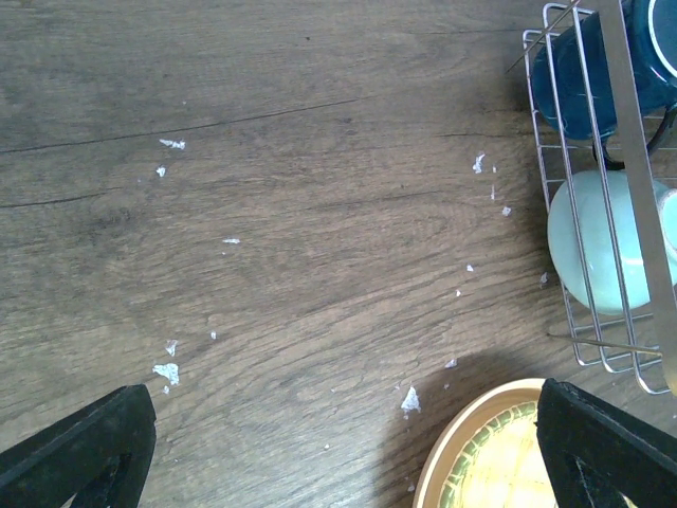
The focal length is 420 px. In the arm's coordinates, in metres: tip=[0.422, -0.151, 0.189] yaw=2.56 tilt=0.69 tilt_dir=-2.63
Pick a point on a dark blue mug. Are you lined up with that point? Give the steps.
Dark blue mug: pixel (650, 18)
Spot straight below the gripper: (246, 357)
Offset right in the picture ≈ 0.230 m
Offset up in the picture ≈ 0.209 m
Picture right, in the arm's axes = (cos(yaw), sin(yaw)) = (cos(2.56), sin(2.56)) = (-0.836, 0.549)
Picture up, in the arm's axes = (-sin(yaw), cos(yaw)) = (-0.549, -0.836)
Move = offset right · picture right + offset up · picture up = 0.230 · (-0.836, 0.549) + 0.209 · (-0.549, -0.836) = (-0.307, -0.048) m
New position = tip + move = (0.422, -0.151) + (-0.307, -0.048) = (0.115, -0.199) m
Distance to move = √((-0.307)² + (-0.048)²) = 0.311 m
Lined up (within 0.02 m)? 0.311 ≥ 0.02, so no
